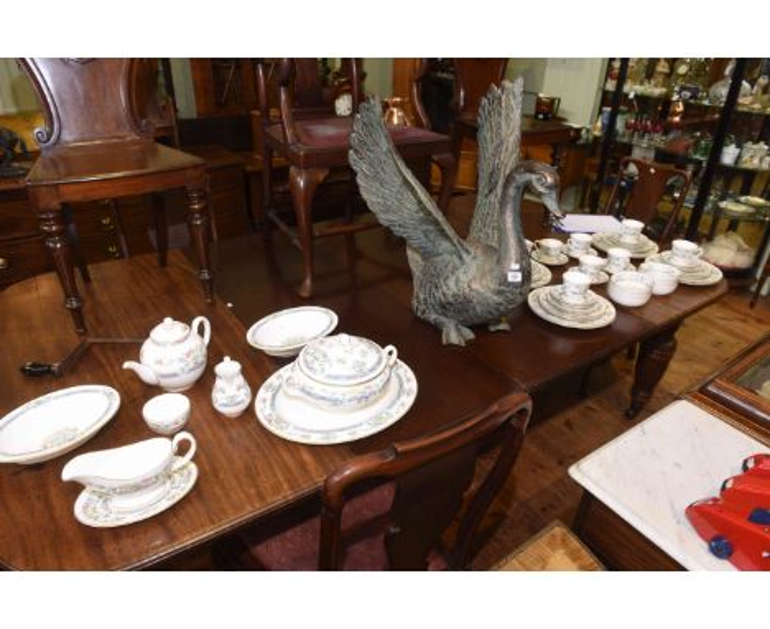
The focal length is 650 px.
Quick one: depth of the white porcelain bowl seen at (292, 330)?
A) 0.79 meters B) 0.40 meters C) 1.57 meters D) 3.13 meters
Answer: C) 1.57 meters
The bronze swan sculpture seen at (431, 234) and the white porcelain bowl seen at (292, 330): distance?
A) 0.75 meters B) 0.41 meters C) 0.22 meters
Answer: B) 0.41 meters
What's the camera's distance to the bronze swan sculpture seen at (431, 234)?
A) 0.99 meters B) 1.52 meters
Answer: B) 1.52 meters
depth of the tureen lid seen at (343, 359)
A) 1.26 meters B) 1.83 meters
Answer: A) 1.26 meters
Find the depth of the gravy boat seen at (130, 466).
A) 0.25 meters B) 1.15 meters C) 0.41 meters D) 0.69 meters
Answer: B) 1.15 meters
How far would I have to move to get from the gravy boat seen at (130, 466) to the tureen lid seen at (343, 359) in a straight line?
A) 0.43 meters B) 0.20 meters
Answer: A) 0.43 meters
